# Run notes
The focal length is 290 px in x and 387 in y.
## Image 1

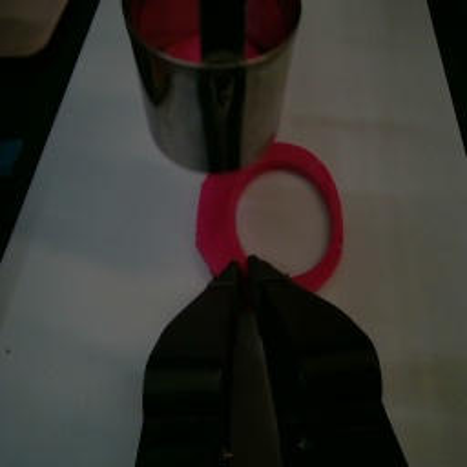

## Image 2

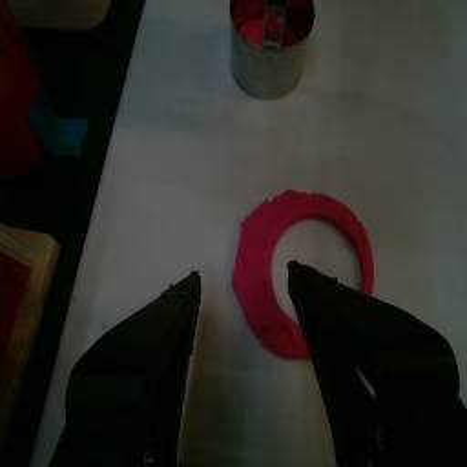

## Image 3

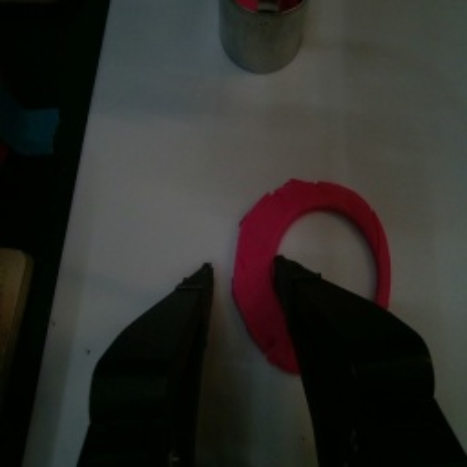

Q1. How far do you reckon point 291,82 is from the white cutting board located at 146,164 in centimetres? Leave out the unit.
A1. 9.4

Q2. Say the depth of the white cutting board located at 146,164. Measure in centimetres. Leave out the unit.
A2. 16.1

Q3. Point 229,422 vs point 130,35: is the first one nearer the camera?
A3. yes

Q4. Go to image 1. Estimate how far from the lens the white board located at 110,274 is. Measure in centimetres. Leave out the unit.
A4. 15.1

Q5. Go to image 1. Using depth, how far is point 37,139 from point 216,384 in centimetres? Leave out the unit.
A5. 18.2

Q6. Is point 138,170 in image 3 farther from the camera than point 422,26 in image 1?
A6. no

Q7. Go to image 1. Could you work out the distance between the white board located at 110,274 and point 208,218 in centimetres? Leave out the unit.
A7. 5.7

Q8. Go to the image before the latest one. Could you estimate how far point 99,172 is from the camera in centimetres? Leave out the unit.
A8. 19.3

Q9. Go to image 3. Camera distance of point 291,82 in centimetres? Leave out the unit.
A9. 17.4

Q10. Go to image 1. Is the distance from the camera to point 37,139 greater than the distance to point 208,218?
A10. yes

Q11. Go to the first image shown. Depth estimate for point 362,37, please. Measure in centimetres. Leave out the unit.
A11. 20.4

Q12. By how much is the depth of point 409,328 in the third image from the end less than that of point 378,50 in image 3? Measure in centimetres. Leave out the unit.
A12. 4.2

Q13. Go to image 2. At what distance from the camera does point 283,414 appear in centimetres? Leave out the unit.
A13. 15.4

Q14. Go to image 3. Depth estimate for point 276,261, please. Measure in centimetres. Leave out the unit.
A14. 14.4

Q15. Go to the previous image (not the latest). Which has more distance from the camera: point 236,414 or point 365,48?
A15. point 365,48

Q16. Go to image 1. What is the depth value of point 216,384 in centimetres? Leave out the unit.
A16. 7.0

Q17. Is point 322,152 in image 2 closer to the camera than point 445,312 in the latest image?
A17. no

